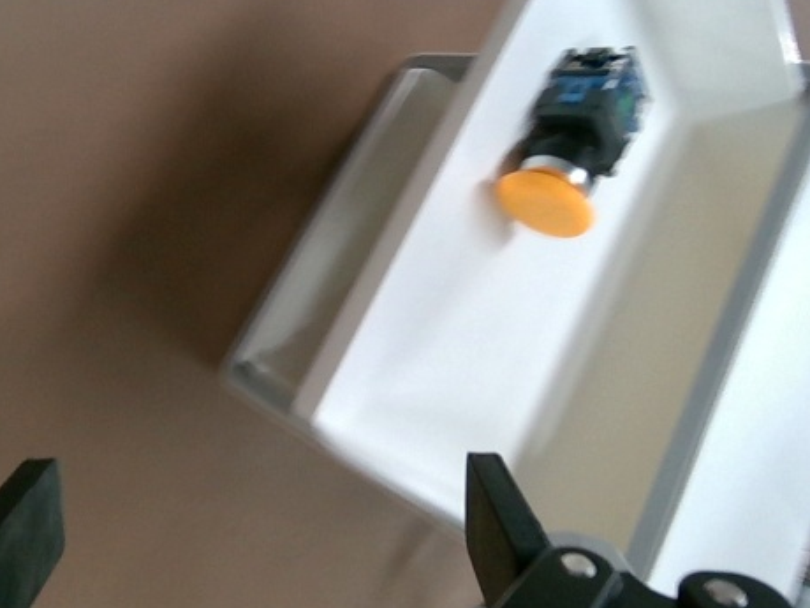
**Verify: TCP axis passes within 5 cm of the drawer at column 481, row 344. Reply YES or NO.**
NO

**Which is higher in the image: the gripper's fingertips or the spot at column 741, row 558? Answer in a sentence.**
The gripper's fingertips are higher in the image.

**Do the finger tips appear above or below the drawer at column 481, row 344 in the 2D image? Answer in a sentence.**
The finger tips appear below the drawer at column 481, row 344 in the 2D image.

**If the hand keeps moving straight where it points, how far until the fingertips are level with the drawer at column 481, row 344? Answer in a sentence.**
Counting only the direction the gripper points, the drawer at column 481, row 344 is ahead of the jaw tips by 121 mm.

